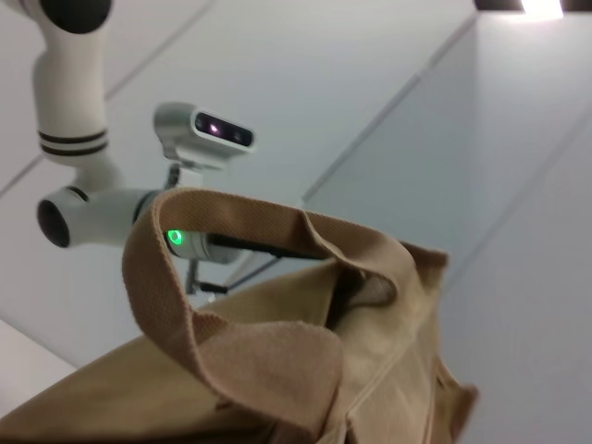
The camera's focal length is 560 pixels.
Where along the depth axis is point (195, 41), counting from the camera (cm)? 92.0 cm
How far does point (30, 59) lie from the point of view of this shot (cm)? 80.0 cm
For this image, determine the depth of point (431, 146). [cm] 105.6 cm
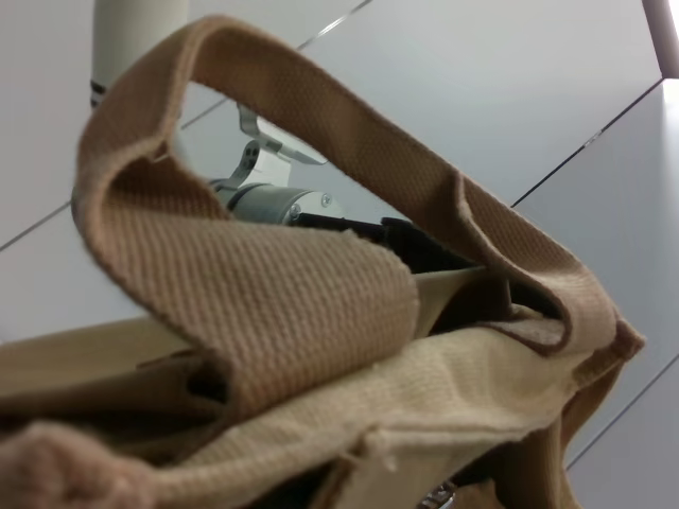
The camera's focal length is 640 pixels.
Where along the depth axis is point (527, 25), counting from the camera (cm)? 99.1 cm
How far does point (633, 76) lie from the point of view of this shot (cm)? 111.3 cm
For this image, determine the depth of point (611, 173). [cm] 102.7 cm
